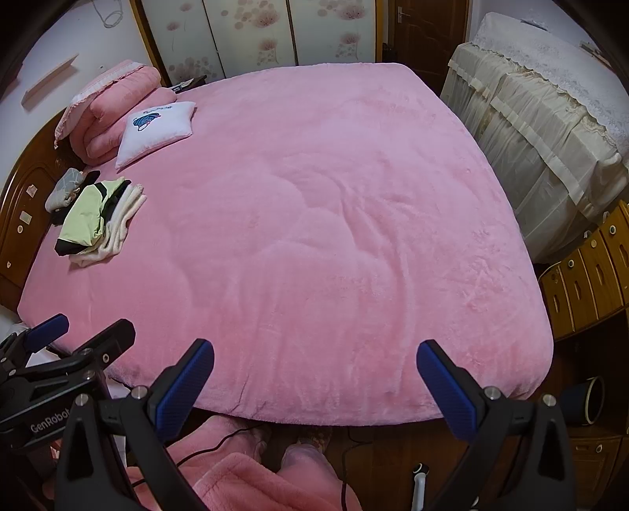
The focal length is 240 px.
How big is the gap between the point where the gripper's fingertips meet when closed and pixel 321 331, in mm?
290

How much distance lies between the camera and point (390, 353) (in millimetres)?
382

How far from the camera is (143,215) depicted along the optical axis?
607 mm

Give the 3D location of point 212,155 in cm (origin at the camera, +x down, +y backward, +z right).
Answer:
(-38.7, -70.0, -34.7)

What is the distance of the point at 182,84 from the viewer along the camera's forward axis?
1.393 metres

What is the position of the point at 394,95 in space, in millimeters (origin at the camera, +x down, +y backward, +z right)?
(-746, -791, 340)

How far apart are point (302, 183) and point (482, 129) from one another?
1.390m

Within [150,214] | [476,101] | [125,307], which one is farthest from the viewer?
[476,101]

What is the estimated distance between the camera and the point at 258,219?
536mm

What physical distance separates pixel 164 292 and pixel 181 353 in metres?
0.152

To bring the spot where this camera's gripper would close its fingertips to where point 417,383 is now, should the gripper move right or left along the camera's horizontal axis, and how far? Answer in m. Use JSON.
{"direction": "right", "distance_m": 0.176}

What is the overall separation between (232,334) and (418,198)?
0.501 m

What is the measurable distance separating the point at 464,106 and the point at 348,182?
154.4 centimetres

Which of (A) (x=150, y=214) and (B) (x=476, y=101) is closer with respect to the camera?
(A) (x=150, y=214)

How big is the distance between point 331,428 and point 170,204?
92.7 centimetres

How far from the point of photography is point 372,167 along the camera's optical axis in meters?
0.579

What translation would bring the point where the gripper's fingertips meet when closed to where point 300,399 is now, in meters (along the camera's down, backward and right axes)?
(0.187, -0.245, -0.025)

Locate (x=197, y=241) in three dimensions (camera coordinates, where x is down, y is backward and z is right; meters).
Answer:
(-0.066, -0.527, -0.280)

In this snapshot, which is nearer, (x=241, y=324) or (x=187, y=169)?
(x=241, y=324)

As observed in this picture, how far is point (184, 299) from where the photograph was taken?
0.461 meters

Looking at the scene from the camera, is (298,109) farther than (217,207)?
Yes

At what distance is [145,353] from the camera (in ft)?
1.340

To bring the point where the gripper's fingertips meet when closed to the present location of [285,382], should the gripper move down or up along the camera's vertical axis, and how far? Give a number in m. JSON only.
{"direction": "down", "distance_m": 0.158}

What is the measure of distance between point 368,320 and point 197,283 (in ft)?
1.165

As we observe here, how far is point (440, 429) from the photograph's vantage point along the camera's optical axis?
72.7 centimetres

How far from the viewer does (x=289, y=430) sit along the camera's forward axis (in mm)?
783

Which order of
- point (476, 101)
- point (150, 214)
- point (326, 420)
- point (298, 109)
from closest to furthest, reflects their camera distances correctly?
point (326, 420) → point (150, 214) → point (298, 109) → point (476, 101)
